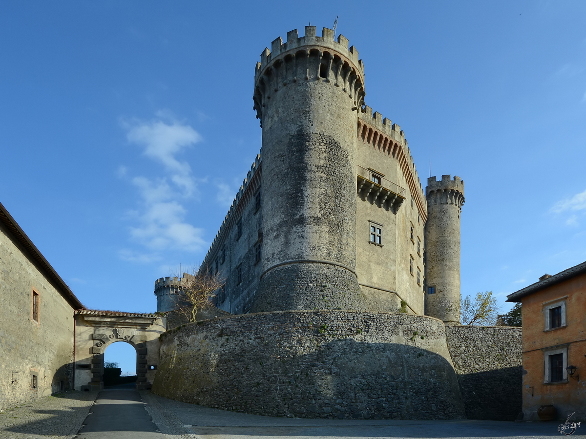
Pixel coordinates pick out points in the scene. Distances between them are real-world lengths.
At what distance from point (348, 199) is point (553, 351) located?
1293cm

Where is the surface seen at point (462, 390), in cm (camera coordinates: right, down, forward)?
(815, 825, 2580)

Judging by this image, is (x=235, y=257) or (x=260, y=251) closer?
(x=260, y=251)

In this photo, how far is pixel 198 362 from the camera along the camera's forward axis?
24.9 meters

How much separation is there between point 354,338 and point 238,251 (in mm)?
20789

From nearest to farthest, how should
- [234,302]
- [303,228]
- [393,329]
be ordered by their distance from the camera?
[393,329]
[303,228]
[234,302]

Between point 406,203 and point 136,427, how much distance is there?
1105 inches

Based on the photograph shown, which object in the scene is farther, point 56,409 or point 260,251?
point 260,251

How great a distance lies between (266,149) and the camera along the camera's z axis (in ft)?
105

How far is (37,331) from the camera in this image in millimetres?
21688

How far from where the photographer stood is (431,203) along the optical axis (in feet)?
170

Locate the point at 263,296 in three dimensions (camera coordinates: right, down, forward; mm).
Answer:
(-1549, 4125, 28531)

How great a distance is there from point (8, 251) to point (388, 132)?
83.7ft

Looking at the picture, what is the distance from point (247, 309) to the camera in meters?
35.8

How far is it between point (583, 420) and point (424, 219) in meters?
31.1

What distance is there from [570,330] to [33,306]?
21.6 meters

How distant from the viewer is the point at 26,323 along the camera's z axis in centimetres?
2025

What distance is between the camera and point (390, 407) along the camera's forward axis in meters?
22.2

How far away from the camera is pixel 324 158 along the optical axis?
2981 centimetres

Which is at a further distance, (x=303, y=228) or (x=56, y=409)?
(x=303, y=228)

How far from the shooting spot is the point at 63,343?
2684cm

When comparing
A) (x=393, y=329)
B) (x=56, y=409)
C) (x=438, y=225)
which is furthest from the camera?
(x=438, y=225)

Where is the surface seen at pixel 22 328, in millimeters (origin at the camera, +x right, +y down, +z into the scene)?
(-9972, 4027, 19750)
